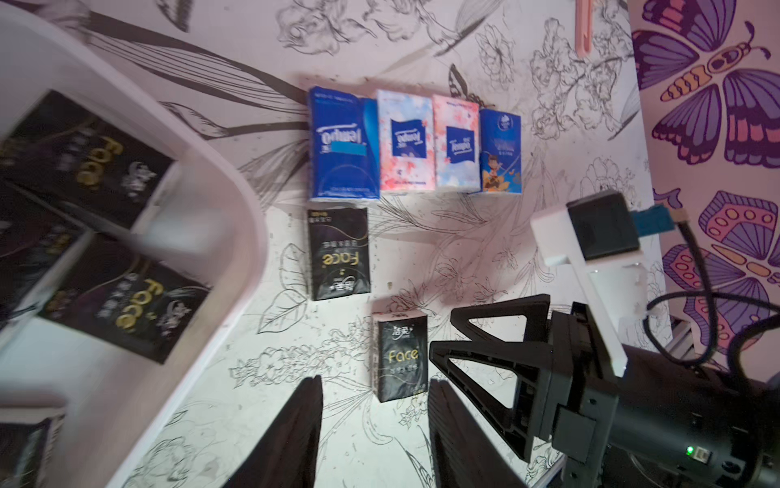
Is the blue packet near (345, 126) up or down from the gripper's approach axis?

In the end effector's frame, pointing straight at the blue packet near (345, 126) requires the gripper to move up.

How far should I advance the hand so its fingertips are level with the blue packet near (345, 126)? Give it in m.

Moving straight along its axis, the tool tip reaches the level of the blue packet near (345, 126) after 0.145 m.

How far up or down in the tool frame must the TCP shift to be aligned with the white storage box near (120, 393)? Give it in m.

The up/down offset of the white storage box near (120, 393) from the tool axis, in the gripper's frame, is 0.065 m down.

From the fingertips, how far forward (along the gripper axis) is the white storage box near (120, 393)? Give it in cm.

In the gripper's forward direction, the gap from the tips to the white storage box near (120, 393) measures 4.6 cm.

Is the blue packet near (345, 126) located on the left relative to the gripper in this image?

Yes

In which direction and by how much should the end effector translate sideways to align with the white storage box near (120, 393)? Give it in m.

The horizontal offset in the image from the tool tip to the white storage box near (120, 393) is 0.155 m left.

